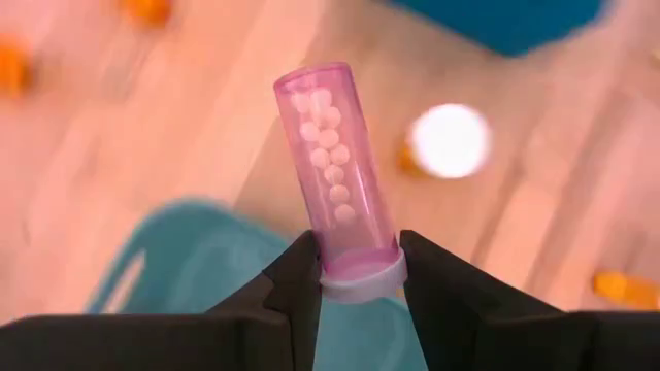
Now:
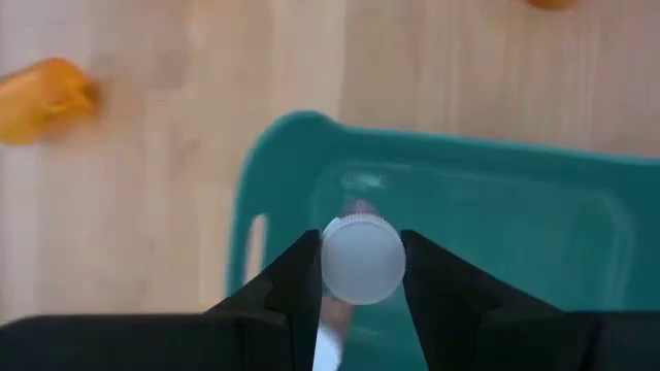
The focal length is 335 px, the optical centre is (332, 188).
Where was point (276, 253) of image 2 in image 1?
[144, 287]
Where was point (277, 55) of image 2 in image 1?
[214, 123]
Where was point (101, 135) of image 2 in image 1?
[18, 113]
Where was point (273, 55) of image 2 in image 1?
[211, 121]
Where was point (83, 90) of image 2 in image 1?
[18, 69]
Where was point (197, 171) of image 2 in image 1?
[103, 185]
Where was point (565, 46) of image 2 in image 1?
[411, 210]
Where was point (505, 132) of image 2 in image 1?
hidden
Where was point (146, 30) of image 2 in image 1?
[109, 47]
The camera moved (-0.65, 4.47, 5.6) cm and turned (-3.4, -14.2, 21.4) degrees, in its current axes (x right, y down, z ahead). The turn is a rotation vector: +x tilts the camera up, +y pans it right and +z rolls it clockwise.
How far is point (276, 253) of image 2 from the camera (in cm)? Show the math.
Same point in image 1: (144, 287)
Lens distortion: small
Corrected for the turn = (144, 287) rotated by (3.4, 14.2, -21.4) degrees = (281, 300)
Disparity in y = 300 - 253 = 47 px
Pixels from centre = 300 - 188 = 112 px
Depth = (focal length * move down - pixels from centre * move ahead) / disparity = (335 * 4.47 - 112 * 5.6) / 47 = (1497.45 - 627.2) / 47 = 870.25 / 47 = 18.5 cm
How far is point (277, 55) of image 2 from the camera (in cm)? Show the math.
Same point in image 1: (214, 123)
Lens distortion: small
Corrected for the turn = (214, 123) rotated by (3.4, 14.2, -21.4) degrees = (281, 138)
Disparity in y = 138 - 55 = 83 px
Pixels from centre = 138 - 188 = -50 px
Depth = (focal length * move down - pixels from centre * move ahead) / disparity = (335 * 4.47 - (-50) * 5.6) / 83 = (1497.45 - (-280)) / 83 = 1777.45 / 83 = 21.4 cm
